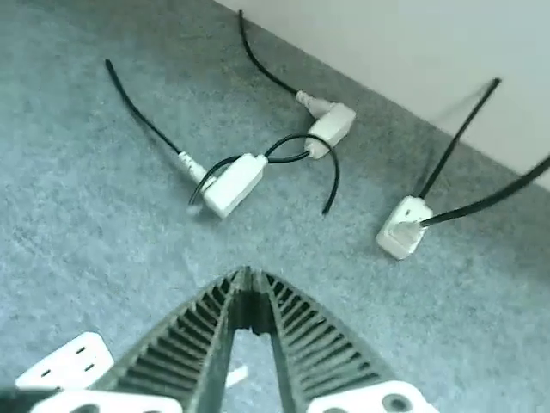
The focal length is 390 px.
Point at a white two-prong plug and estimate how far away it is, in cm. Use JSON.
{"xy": [400, 236], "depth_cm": 31.9}
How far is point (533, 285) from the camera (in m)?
0.350
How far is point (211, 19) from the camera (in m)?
0.424
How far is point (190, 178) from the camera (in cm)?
33.3
